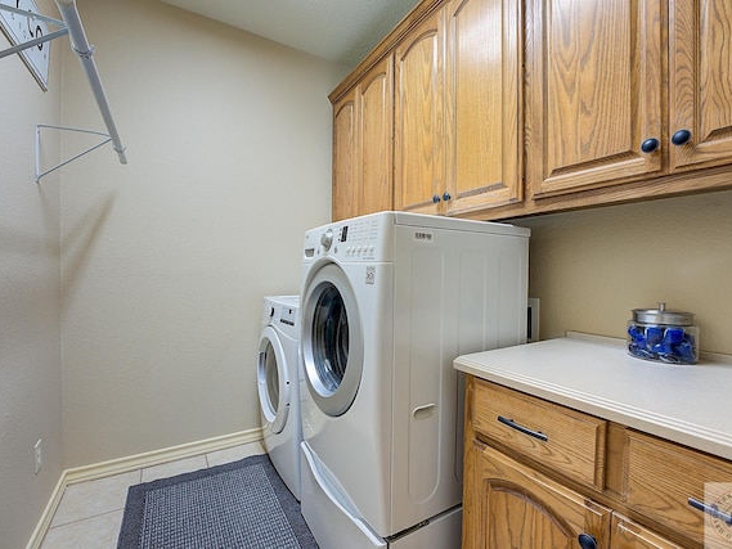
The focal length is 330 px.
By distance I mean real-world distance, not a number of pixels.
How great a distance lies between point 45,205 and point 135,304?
62 centimetres

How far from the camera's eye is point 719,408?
2.05 ft

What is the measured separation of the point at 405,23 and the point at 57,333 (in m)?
2.27

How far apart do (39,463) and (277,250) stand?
1482 millimetres

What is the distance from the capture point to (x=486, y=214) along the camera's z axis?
4.04 ft

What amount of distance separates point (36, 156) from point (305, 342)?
4.48 ft

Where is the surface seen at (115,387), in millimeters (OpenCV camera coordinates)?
(-1363, 615, 1794)

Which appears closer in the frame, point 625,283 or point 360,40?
point 625,283

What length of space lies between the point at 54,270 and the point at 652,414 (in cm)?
226

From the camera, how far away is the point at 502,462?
0.85 meters

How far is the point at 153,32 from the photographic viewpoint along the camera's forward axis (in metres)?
1.85

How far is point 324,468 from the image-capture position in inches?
48.3

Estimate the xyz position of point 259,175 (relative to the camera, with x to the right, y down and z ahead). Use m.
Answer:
(-0.70, -0.65, 2.16)

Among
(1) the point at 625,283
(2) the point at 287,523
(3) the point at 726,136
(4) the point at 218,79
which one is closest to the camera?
(3) the point at 726,136

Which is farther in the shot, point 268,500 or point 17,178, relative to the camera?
point 268,500

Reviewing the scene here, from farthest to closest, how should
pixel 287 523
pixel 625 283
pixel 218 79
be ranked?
1. pixel 218 79
2. pixel 287 523
3. pixel 625 283

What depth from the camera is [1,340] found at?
1.08 metres

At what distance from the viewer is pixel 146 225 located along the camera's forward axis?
1.86 metres

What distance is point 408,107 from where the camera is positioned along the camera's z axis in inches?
63.1

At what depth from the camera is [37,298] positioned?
1.38 meters

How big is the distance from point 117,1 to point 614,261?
2.70 meters

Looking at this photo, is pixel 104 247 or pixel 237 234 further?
pixel 237 234

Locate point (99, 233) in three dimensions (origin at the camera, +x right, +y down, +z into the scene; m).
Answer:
(-1.41, -0.22, 1.75)
